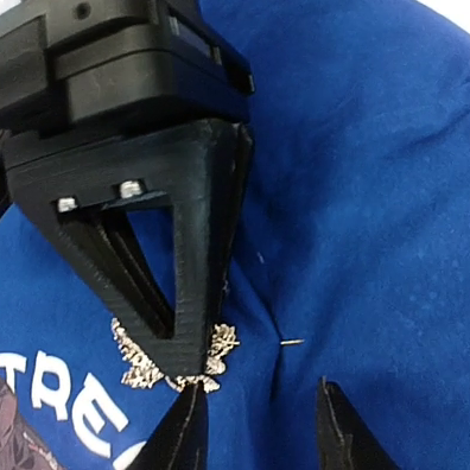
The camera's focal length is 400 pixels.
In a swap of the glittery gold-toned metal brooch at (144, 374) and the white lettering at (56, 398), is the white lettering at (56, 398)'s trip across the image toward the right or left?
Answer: Right
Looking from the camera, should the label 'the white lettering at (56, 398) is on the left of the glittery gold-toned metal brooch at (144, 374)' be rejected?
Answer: No
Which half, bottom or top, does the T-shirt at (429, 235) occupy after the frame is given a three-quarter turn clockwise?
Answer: Top
